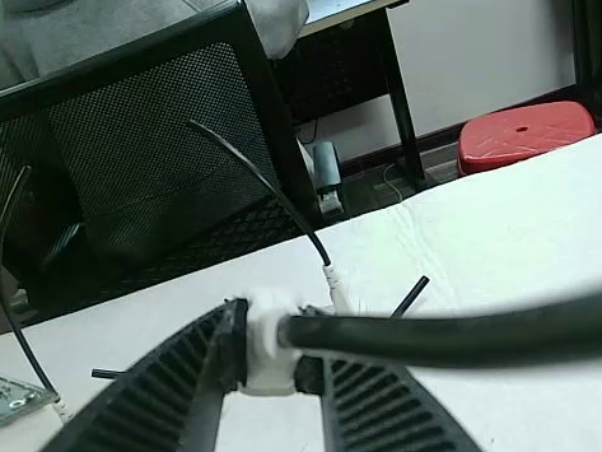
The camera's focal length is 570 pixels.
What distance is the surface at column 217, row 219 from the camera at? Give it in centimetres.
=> 75.9 cm
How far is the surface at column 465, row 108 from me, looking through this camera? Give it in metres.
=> 1.915 m
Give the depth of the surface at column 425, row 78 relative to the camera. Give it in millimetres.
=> 1855 mm
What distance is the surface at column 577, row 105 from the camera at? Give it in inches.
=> 45.7 in
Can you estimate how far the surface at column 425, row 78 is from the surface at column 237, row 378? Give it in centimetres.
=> 185.1 cm
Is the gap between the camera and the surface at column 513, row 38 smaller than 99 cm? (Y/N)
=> N
